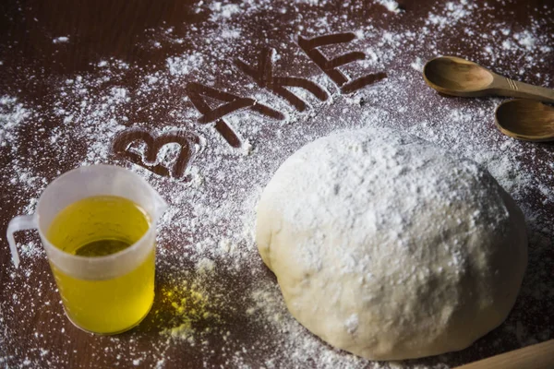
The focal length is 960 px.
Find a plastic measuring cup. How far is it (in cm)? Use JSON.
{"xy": [98, 276], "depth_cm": 63.2}
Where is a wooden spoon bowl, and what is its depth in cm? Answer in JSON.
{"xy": [457, 77], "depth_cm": 85.5}
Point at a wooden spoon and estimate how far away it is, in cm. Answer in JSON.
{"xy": [526, 119], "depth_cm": 82.7}
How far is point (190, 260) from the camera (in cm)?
73.2
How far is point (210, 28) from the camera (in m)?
0.888
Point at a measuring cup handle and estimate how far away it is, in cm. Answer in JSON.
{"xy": [17, 227], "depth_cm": 64.8}
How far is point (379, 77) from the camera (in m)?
0.857
